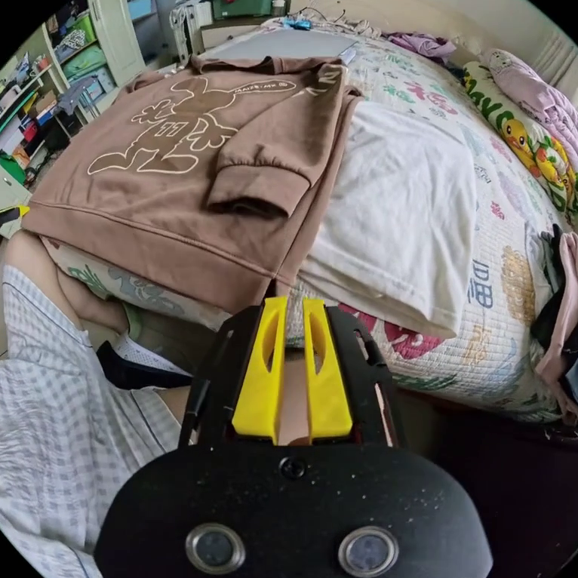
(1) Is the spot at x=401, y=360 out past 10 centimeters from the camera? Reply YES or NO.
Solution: YES
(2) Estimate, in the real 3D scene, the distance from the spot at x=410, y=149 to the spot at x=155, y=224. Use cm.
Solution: About 41.6 centimeters apart.
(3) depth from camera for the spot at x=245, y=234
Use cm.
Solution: Maybe 26.8 centimeters.
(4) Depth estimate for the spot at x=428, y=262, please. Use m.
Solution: It's roughly 0.250 meters from the lens.
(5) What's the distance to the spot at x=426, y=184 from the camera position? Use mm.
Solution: I'd say 267 millimeters.
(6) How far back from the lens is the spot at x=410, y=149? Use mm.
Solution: That's 280 millimeters.
